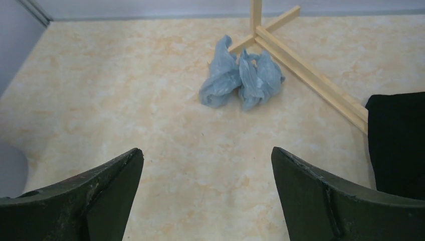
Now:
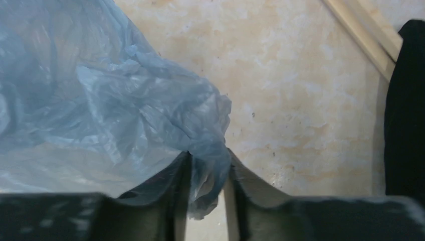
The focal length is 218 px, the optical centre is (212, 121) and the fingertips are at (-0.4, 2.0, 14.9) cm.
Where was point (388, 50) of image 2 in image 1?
[360, 117]
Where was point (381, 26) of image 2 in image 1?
[351, 102]
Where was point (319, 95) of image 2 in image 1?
[321, 152]
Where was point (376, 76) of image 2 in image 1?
[360, 134]
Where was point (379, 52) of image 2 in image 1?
[356, 118]
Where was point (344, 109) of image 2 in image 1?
[342, 161]
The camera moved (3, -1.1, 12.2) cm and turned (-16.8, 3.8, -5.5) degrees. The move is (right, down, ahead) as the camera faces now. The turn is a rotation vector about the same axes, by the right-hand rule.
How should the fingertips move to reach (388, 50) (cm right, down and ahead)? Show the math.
In image 1: (360, 117)
Lens distortion: small
Without the rotation = (360, 117) rotated by (16.8, -3.8, 5.5) degrees = (348, 66)
Shift in x = 348 - 388 = -40 px
Pixels from centre = 348 - 212 = 136 px
Depth = (focal length * move right - pixels from centre * move ahead) / shift = (218 * 3 - 136 * 12.2) / (-40) = (654 - 1659.2) / (-40) = -1005.2 / (-40) = 25.1 cm
Right of the camera ≈ 20.6 cm
Down from the camera ≈ -8.3 cm
From the fingertips = (right, down, depth) - fingertips = (20.6, -8.3, 25.1) - (-0.4, 2.0, 14.9) = (21.0, -10.3, 10.2) cm
Between the fingers? no
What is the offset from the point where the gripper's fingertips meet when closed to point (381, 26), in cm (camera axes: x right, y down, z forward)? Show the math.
In image 1: (351, 102)
Lens distortion: small
Without the rotation = (351, 102) rotated by (16.8, -3.8, 5.5) degrees = (343, 50)
Shift in x = 343 - 381 = -38 px
Pixels from centre = 343 - 212 = 131 px
Depth = (focal length * move right - pixels from centre * move ahead) / shift = (218 * 3 - 131 * 12.2) / (-38) = (654 - 1598.2) / (-38) = -944.2 / (-38) = 24.8 cm
Right of the camera ≈ 19.6 cm
Down from the camera ≈ -11.1 cm
From the fingertips = (right, down, depth) - fingertips = (19.6, -11.1, 24.8) - (-0.4, 2.0, 14.9) = (20.0, -13.1, 9.9) cm
Between the fingers? no
